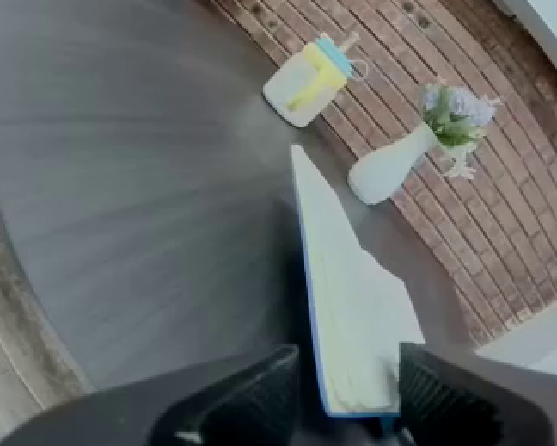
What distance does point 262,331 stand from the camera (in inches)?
6.49

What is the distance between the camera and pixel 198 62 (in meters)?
0.372

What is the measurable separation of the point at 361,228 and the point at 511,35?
2.582 ft

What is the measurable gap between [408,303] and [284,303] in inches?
8.71

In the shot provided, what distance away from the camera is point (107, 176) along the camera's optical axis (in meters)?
0.159

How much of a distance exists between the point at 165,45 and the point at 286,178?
26.3 centimetres

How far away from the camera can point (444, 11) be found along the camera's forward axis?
54.4 cm

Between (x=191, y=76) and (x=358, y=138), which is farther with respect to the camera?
(x=358, y=138)

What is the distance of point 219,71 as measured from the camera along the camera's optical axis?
41.3 cm

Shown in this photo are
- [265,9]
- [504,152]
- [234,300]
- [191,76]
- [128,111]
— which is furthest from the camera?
[265,9]

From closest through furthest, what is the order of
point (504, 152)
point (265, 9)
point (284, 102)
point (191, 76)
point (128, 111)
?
1. point (128, 111)
2. point (191, 76)
3. point (284, 102)
4. point (504, 152)
5. point (265, 9)

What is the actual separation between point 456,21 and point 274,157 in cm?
75.8

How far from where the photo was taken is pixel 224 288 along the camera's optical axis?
0.169m

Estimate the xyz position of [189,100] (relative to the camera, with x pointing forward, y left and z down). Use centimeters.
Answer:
(28.7, 10.6, -13.8)

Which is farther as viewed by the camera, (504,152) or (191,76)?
(504,152)

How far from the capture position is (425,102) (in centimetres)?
40.6

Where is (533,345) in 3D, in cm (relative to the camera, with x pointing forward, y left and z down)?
(55.0, -82.9, 43.1)

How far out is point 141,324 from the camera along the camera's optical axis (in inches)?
4.81

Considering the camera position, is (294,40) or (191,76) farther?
(294,40)

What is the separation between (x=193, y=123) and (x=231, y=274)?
0.561 feet

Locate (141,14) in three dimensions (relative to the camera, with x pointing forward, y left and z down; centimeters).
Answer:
(33.6, 23.1, -31.6)

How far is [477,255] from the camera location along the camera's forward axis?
2.255 ft

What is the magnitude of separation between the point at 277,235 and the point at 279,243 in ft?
0.035
